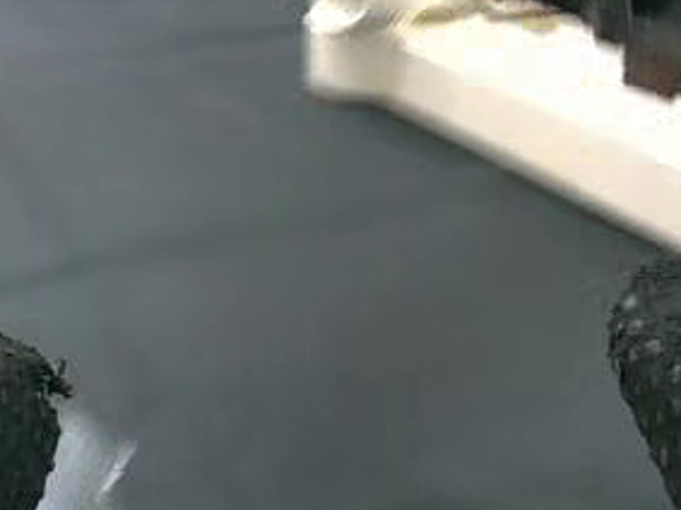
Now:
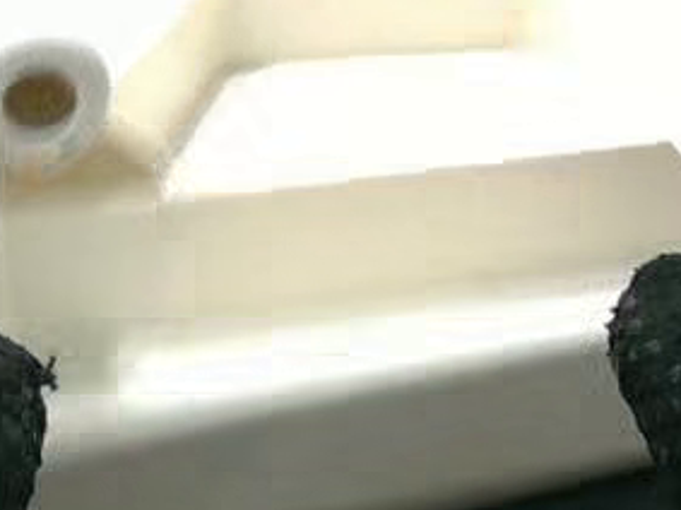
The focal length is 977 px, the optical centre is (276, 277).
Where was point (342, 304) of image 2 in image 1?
out of view
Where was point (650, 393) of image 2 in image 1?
on the gripper
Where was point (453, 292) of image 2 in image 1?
out of view
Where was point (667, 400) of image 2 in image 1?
on the gripper
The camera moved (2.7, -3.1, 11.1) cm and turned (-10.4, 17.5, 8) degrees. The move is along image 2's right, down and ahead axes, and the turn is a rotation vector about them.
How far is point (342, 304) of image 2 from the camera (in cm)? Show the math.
Same point in image 1: out of view, so can't triangulate
Depth by eye ≈ 20.3 cm
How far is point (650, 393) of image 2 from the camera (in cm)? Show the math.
Same point in image 1: it moves with the camera, so can't triangulate
Depth by eye ≈ 9.1 cm
